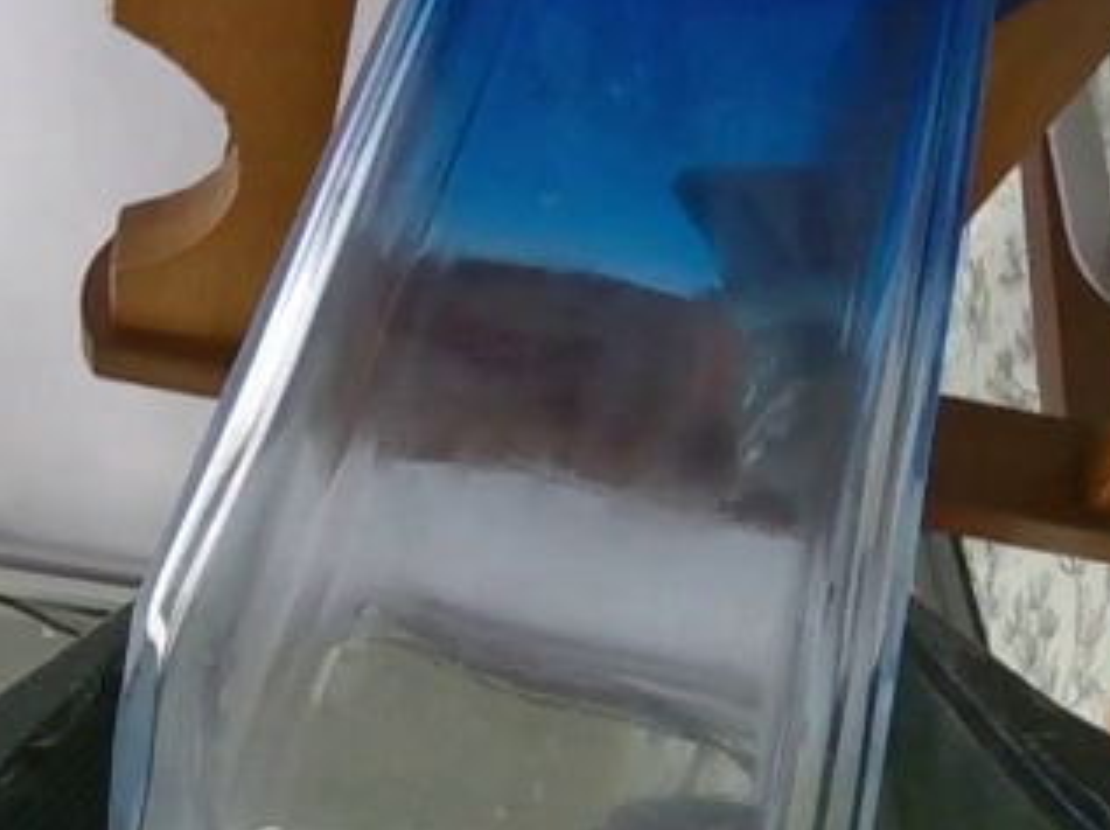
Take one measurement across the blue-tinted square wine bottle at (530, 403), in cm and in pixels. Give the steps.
True size ≈ 5.8 cm
Edges: (235, 364), (926, 456)
Size in pixels = √((926 − 235)² + (456 − 364)²) = 697 px
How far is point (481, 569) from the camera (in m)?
0.12
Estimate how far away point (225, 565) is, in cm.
11.9
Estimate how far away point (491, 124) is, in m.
0.14
